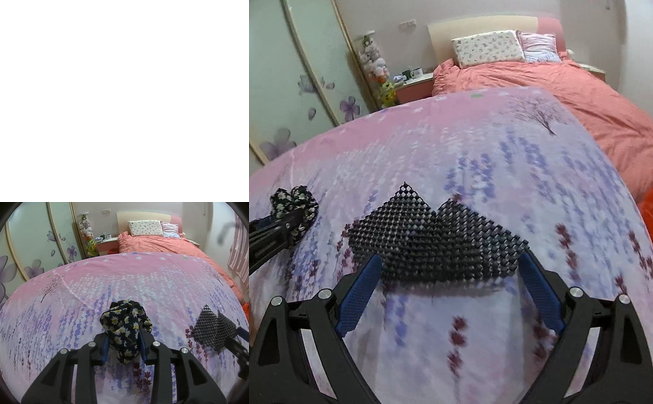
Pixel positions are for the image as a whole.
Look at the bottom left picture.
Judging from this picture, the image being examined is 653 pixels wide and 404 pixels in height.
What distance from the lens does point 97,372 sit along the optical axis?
9.9 cm

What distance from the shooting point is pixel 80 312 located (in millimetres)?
166

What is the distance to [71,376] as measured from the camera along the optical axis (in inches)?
2.01

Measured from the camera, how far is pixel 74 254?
1516 millimetres

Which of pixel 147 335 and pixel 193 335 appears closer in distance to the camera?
pixel 147 335

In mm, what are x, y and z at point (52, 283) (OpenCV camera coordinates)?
(-245, -67, 255)

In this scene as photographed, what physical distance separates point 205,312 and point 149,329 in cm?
13.0

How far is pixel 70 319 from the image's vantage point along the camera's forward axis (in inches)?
6.24

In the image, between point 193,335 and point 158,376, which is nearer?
point 158,376

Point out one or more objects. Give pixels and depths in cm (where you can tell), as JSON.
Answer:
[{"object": "daisy-print cloth", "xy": [125, 325], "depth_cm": 8.8}, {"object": "black mesh mat", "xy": [213, 329]}]

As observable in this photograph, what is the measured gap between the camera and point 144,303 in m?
0.17

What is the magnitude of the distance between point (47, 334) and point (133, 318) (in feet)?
0.58

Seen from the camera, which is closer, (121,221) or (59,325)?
(59,325)

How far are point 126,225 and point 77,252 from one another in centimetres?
115.9

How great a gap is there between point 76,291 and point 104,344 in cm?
17.3

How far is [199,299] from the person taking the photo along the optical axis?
159 millimetres

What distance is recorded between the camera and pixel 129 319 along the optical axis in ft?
0.30

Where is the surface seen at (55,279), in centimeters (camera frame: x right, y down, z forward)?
(-24.3, -8.4, 26.9)
